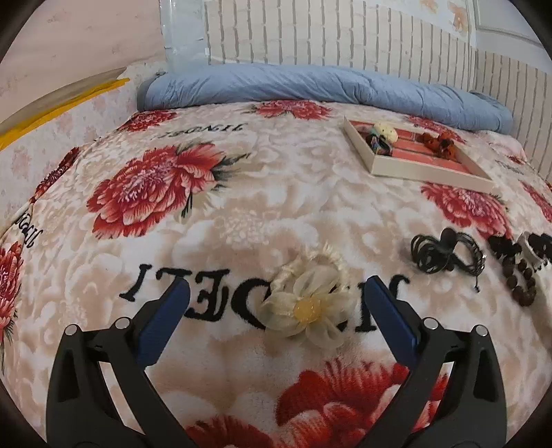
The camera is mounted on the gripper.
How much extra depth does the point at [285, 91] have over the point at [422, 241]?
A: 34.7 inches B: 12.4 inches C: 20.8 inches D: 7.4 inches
C: 20.8 inches
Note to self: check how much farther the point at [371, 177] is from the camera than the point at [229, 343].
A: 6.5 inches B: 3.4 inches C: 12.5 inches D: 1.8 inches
A: 6.5 inches
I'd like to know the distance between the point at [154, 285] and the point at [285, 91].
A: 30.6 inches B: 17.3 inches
A: 30.6 inches
